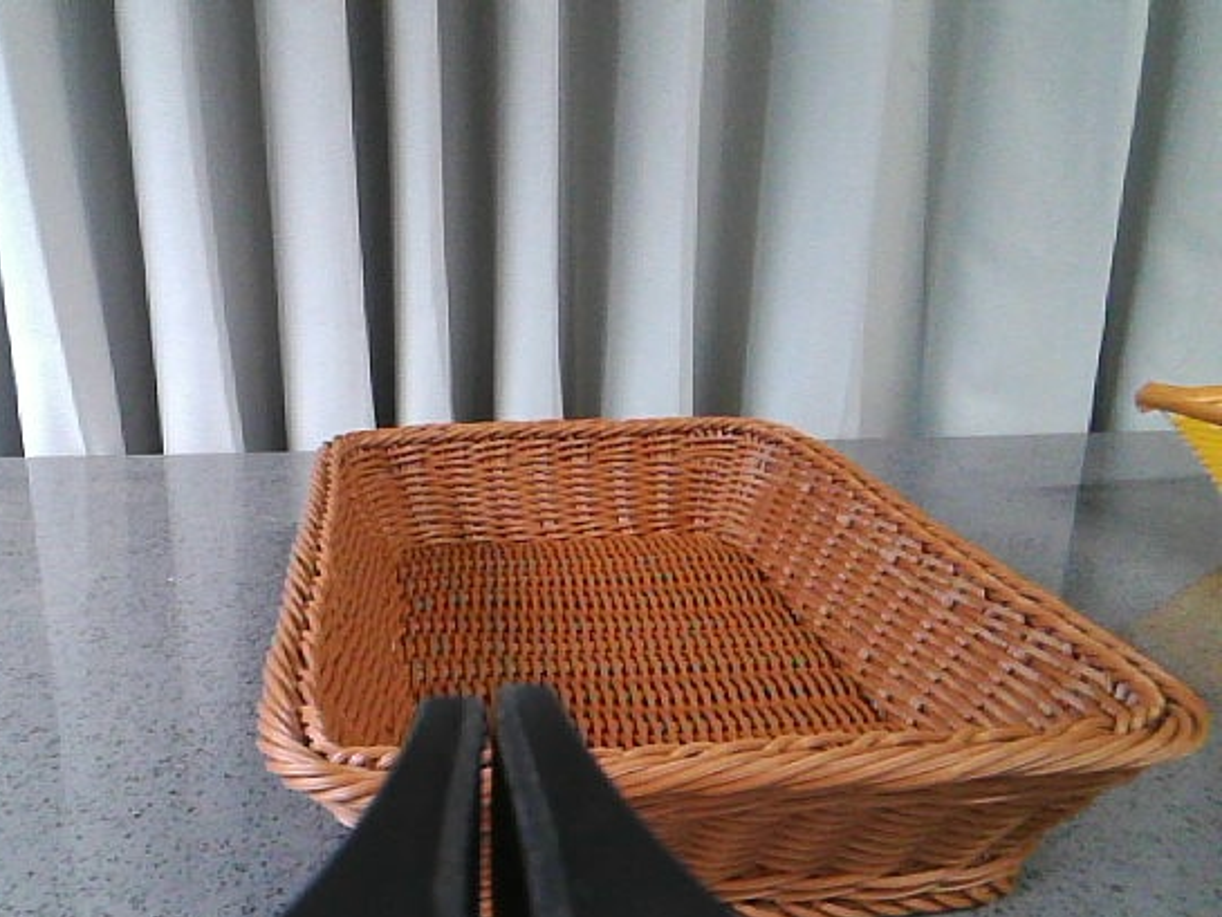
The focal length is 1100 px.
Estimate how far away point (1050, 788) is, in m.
0.271
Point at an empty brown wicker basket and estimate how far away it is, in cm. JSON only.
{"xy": [684, 774], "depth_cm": 24.9}
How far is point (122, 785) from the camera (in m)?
0.364
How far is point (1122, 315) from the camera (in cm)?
75.6
